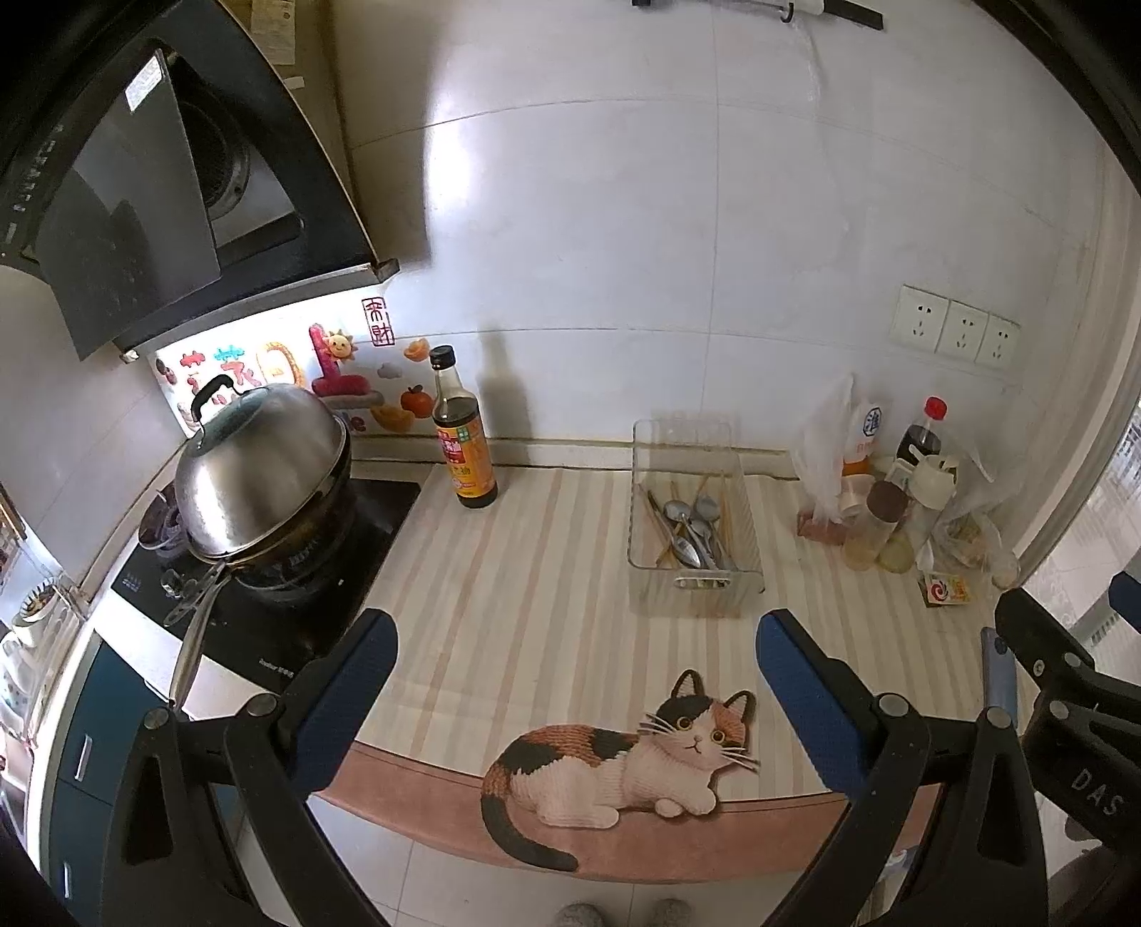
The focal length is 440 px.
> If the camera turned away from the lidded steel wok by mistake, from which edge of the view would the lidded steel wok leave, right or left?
left
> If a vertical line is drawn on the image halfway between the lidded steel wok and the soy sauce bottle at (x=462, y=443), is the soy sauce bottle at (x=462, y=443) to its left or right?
right
